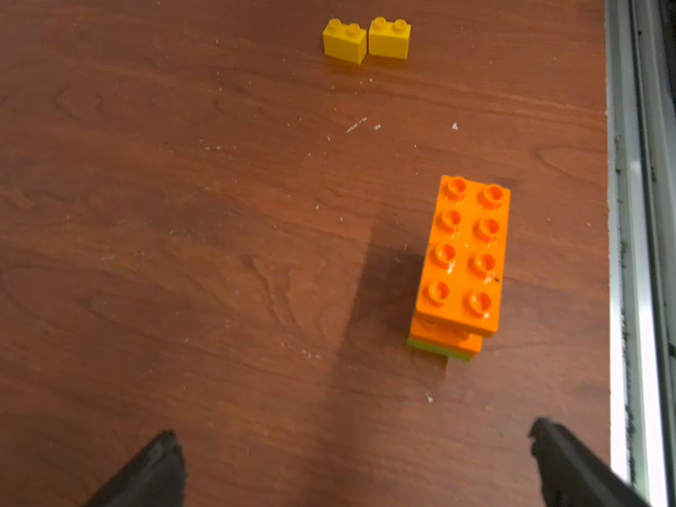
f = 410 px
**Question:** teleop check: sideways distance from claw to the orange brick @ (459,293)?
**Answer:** 39 mm right.

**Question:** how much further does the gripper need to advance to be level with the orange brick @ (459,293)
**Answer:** 73 mm.

